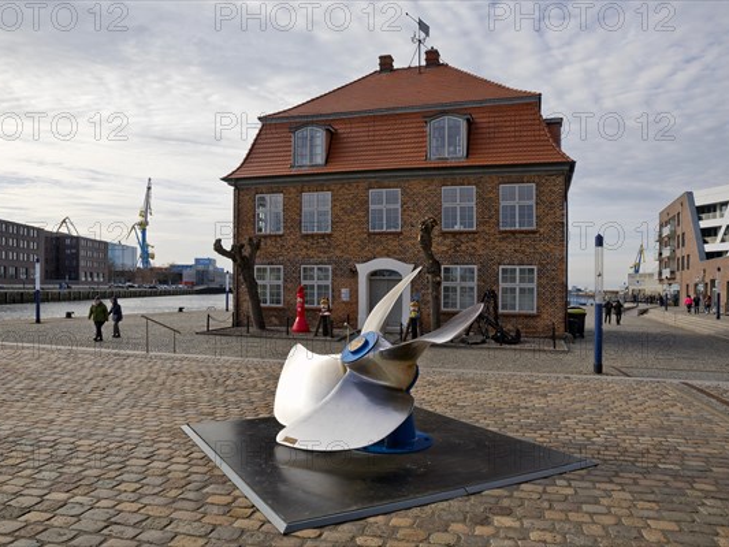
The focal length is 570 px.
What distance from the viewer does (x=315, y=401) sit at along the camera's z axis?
6.78 metres

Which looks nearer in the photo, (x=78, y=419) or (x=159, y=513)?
(x=159, y=513)

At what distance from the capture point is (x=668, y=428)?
776 centimetres

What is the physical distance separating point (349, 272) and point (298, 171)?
15.5 ft

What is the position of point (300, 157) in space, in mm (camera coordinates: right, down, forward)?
(-2703, -4854, 23887)

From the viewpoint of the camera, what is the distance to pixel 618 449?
22.0ft

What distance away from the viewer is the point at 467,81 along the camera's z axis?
80.2 feet

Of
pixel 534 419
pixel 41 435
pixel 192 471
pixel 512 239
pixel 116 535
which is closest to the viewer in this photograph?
pixel 116 535

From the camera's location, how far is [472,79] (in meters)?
24.5

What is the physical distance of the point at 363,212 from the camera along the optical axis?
74.9 ft

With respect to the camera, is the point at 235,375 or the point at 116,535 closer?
the point at 116,535

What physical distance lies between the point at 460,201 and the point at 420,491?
17.6 m

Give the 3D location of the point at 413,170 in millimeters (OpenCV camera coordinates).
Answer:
(1895, -3992, 22108)

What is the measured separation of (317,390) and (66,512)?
3.00 m

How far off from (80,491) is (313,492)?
214 centimetres

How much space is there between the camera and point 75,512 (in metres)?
4.66

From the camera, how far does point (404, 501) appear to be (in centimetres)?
492

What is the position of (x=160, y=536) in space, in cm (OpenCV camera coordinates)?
(-153, 198, 424)

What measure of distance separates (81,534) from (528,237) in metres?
19.1

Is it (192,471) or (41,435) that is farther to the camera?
(41,435)

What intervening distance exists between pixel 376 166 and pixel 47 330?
14760 millimetres

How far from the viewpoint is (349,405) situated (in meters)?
6.22

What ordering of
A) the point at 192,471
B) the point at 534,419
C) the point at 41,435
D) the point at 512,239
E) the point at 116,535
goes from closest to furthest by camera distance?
the point at 116,535 < the point at 192,471 < the point at 41,435 < the point at 534,419 < the point at 512,239
